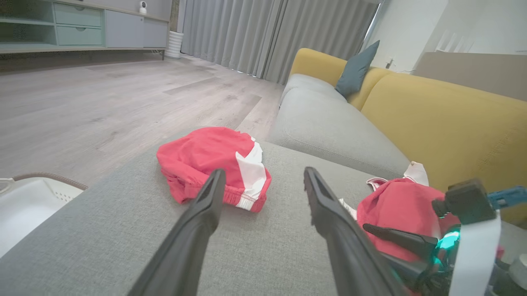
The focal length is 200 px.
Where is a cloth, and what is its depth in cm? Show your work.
Position in the image: (215, 148)
Edges: (158, 160), (269, 173)
Size in pixels = √((269 − 158)² + (173 − 160)²) = 112 px
Real size ≈ 16.3 cm
Depth = focal length × real size / size in pixels = 200 × 16.3 / 112 = 29.1 cm
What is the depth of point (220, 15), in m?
3.333
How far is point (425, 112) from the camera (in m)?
0.868
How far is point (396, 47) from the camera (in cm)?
201.5
